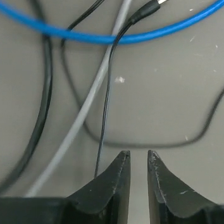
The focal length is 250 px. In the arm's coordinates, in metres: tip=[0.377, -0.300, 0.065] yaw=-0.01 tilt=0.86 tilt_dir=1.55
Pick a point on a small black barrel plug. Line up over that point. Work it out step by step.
Small black barrel plug: at (156, 3)
Going straight down, the gripper lands at: (138, 149)
Gap right in the picture ≈ 0.014 m
Gap up in the picture ≈ 0.111 m
Picture right, in the arm's axes = (cos(yaw), sin(yaw)) = (cos(-0.01), sin(-0.01)) = (1.000, -0.010)
Picture up, in the arm's axes = (-sin(yaw), cos(yaw)) = (0.010, 1.000)
Move = gap right * picture right + gap up * picture up = 0.014 * (1.000, -0.010) + 0.111 * (0.010, 1.000) = (0.015, 0.111) m
New position = tip + move = (0.377, -0.300) + (0.015, 0.111) = (0.392, -0.189) m
Length of the move = sqrt(0.015^2 + 0.111^2) = 0.112 m
Already lined up (within 0.02 m)? 0.112 >= 0.02, so no
